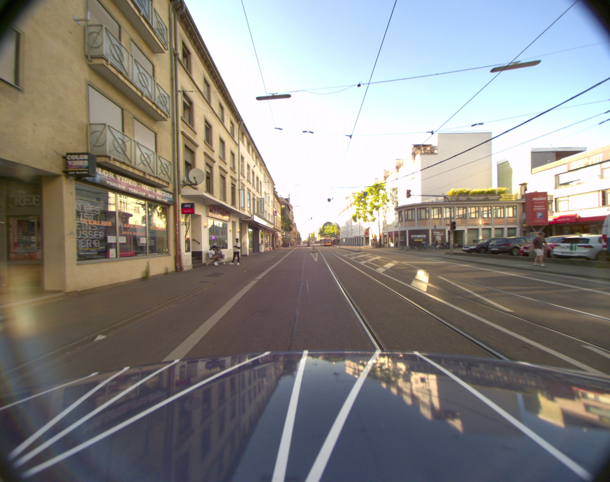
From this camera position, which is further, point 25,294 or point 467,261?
point 467,261

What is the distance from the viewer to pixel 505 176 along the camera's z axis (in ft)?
112

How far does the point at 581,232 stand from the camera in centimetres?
1115

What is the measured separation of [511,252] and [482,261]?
4785 mm

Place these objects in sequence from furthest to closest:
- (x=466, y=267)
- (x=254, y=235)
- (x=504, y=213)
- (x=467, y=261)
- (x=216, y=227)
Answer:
(x=504, y=213) > (x=254, y=235) > (x=216, y=227) > (x=467, y=261) > (x=466, y=267)

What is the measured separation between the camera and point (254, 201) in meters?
27.1

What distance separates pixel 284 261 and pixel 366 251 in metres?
7.70

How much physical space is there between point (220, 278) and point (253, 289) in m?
3.07

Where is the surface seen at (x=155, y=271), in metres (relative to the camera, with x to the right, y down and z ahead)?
(-6.28, 1.19, 8.95)

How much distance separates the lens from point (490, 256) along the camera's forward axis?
43.3 feet

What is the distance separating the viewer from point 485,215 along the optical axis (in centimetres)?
2996

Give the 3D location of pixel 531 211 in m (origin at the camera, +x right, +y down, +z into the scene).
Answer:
(13.66, -1.94, 13.01)

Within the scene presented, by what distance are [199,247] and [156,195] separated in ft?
15.2

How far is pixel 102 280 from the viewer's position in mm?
6599

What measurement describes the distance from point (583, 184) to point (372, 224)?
123 ft

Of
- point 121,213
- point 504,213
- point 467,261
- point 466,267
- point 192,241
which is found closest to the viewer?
point 121,213

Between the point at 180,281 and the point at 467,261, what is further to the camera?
the point at 467,261

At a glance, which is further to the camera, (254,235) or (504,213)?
(504,213)

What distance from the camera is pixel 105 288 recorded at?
21.9 ft

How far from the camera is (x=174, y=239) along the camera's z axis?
10156 mm

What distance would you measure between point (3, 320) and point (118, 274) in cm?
284

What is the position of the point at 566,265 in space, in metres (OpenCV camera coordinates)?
(10.66, 0.89, 8.76)

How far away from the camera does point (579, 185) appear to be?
25.5 m
